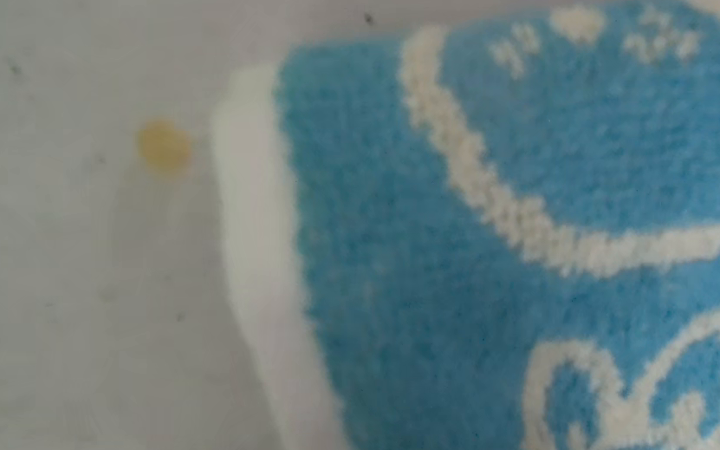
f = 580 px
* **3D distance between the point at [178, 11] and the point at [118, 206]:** 1.0 inches
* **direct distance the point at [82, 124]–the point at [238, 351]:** 1.3 inches
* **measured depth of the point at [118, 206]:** 3.3 inches
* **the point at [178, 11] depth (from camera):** 3.0 inches
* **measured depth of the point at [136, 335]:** 3.5 inches
